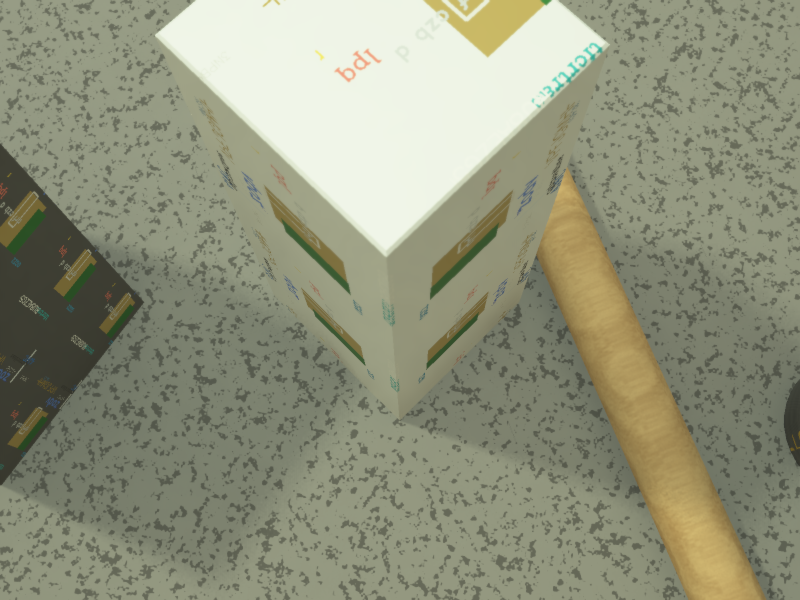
What's the camera depth reading for the box at column 389, row 160? Use a full sentence.
In this image, the depth of the box at column 389, row 160 is roughly 21.9 centimeters.
Is it more than 20 centimeters from the camera to the point at column 587, row 277? Answer yes or no.
yes
Let me know the depth of the point at column 50, row 402. Use a full sentence.
From the viewpoint of this photo, the point at column 50, row 402 is 40.0 centimeters away.
From where this photo was taken, how far away is the point at column 670, row 114? Use a full sentence.
The point at column 670, row 114 lies at roughly 44.3 centimeters from the camera.
Work out how far the point at column 105, row 299 is from the camera's viewpoint. Use a full sentence.
The point at column 105, row 299 sits 39.0 centimeters from the camera.
What's the distance from my viewpoint to the point at column 303, row 334? Use a full sentence.
In this image, the depth of the point at column 303, row 334 is roughly 42.0 centimeters.
Let me know the depth of the point at column 615, row 286. Use a full sentence.
The point at column 615, row 286 lies at roughly 40.0 centimeters from the camera.
What depth does the camera see the point at column 731, row 11 at? Use a full sentence.
The distance between the camera and the point at column 731, row 11 comes out to 45.5 centimeters.
